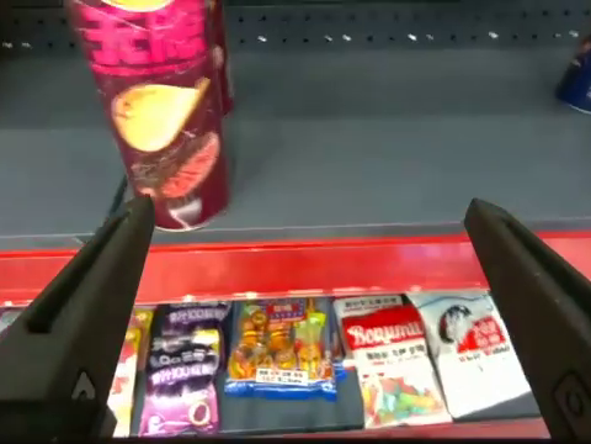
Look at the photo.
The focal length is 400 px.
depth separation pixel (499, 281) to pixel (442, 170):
20.8 centimetres
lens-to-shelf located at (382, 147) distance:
33.9 centimetres
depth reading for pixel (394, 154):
33.2 centimetres
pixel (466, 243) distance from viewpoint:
26.8 centimetres
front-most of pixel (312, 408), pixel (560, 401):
Pixel (560, 401)
